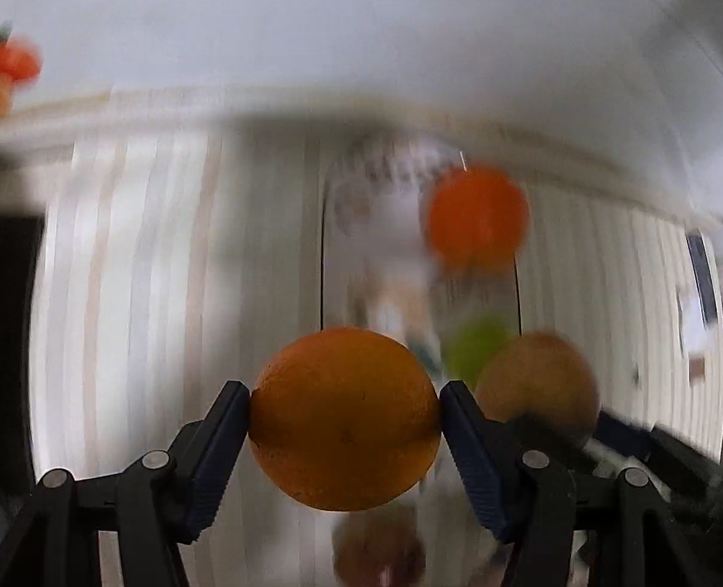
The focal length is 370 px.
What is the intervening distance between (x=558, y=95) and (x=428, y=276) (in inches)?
7.27

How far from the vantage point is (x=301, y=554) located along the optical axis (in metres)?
0.23

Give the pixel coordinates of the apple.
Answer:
[539,381]

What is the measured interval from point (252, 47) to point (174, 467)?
232mm

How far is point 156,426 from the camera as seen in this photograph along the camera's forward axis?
222 millimetres

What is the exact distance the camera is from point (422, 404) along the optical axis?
10.9 centimetres

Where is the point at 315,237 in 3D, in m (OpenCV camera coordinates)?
(-0.034, -0.042, 0.270)

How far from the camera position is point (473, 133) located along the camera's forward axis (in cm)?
27.9

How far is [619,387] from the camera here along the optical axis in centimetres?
32.6

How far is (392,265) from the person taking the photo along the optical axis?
0.899 feet

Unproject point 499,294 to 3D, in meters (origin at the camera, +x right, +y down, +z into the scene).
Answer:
(0.116, 0.001, 0.295)

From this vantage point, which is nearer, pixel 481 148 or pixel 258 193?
pixel 258 193

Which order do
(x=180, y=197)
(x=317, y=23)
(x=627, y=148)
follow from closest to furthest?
(x=317, y=23) → (x=180, y=197) → (x=627, y=148)

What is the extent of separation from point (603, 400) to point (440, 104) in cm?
33.0

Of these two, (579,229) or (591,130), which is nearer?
(591,130)

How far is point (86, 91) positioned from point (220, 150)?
0.13 m

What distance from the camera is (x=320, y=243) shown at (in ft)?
0.89

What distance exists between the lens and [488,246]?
230 millimetres

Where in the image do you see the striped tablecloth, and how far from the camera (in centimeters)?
(160, 273), 23.9 centimeters
